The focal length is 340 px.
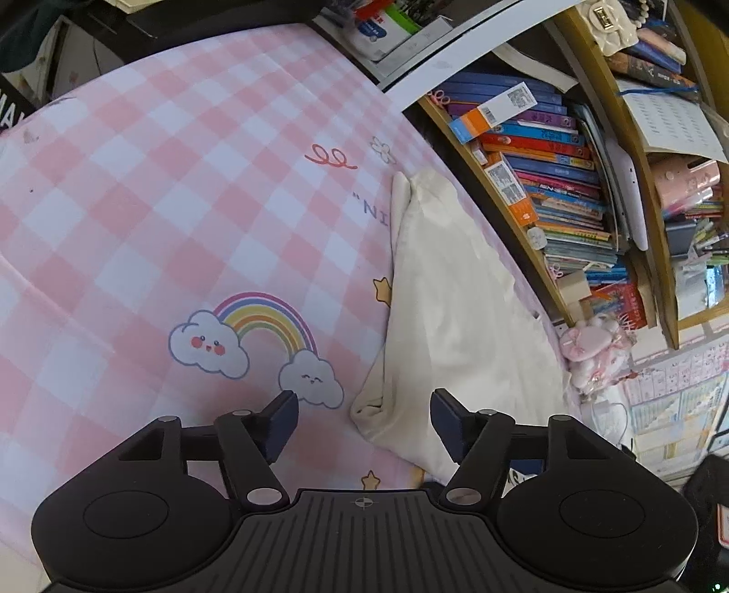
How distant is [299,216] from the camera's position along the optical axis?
0.741 ft

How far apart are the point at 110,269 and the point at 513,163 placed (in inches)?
25.00

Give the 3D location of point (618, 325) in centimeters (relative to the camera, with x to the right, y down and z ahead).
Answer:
(62.4, 2.8, 67.1)

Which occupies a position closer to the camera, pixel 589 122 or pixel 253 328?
pixel 253 328

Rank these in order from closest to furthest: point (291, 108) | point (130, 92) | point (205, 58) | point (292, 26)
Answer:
point (130, 92), point (205, 58), point (291, 108), point (292, 26)

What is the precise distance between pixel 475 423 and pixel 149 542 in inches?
3.90

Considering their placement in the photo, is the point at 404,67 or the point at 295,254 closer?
the point at 295,254

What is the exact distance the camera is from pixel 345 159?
0.959ft

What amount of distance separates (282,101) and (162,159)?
0.477 feet

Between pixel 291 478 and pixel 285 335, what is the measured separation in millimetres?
79

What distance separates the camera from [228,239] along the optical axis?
0.178 metres

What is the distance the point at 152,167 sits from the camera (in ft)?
0.497

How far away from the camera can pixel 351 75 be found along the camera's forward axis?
38.1 cm

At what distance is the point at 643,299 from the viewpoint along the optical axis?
679 millimetres

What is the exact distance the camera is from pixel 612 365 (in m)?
0.659

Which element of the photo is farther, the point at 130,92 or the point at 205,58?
the point at 205,58

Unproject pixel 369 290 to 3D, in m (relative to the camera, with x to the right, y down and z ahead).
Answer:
(0.003, -0.018, 0.254)

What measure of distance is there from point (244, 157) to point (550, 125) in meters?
0.539

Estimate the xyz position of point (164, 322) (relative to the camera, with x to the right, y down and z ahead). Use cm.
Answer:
(-9.3, 0.4, 13.8)

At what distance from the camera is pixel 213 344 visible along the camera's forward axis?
0.154m

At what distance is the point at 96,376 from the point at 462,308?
12.06 inches

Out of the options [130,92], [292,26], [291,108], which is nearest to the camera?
[130,92]

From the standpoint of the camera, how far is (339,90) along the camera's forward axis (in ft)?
1.112
